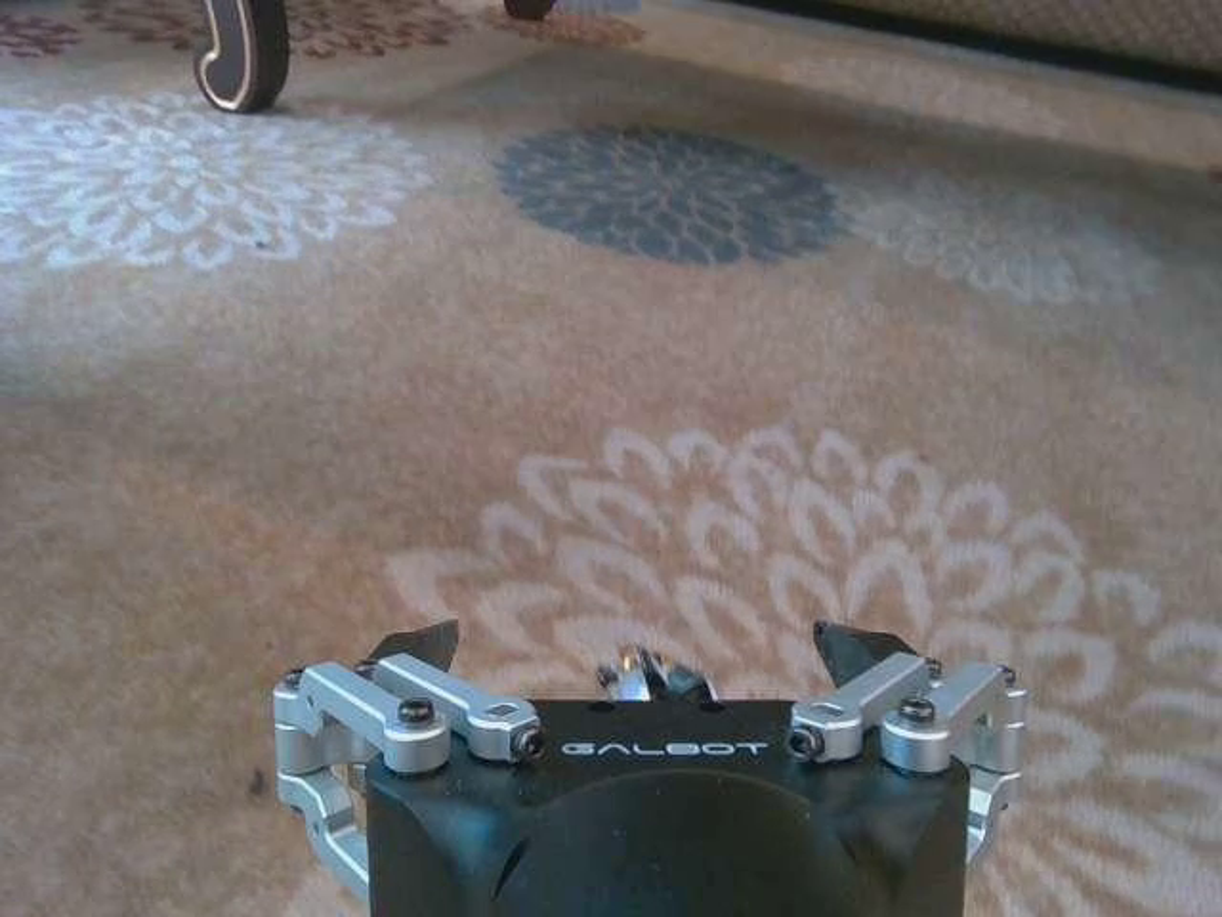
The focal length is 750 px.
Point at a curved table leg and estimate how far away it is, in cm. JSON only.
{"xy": [239, 48], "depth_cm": 78.2}
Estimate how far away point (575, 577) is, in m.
0.374
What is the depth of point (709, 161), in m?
0.861
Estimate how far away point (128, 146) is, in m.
0.730
